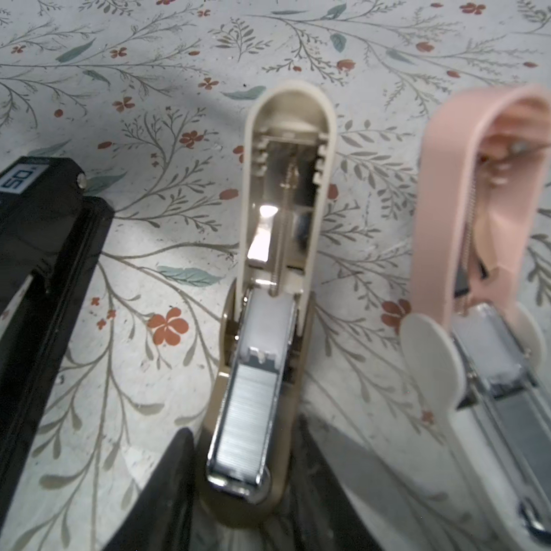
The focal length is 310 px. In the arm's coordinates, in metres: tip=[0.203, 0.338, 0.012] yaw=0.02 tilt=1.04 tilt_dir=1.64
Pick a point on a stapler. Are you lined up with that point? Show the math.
Stapler: at (242, 448)
Where the gripper would land if lowered vertically: (239, 444)
Gap right in the image ≈ 0.002 m
Gap up in the image ≈ -0.002 m
Image right, in the arm's axes = (cos(yaw), sin(yaw)) = (cos(0.02), sin(0.02)) = (1.000, 0.020)
Image up, in the arm's axes = (-sin(yaw), cos(yaw)) = (-0.020, 1.000)
Move = gap right × image right + gap up × image up = 0.002 × (1.000, 0.020) + (-0.002) × (-0.020, 1.000) = (0.002, -0.002) m
New position = tip + move = (0.203, 0.338) + (0.002, -0.002) = (0.205, 0.336) m
Distance to move = √(0.002² + (-0.002)²) = 0.003 m
Lined up (within 0.02 m)? 0.003 < 0.02, so yes
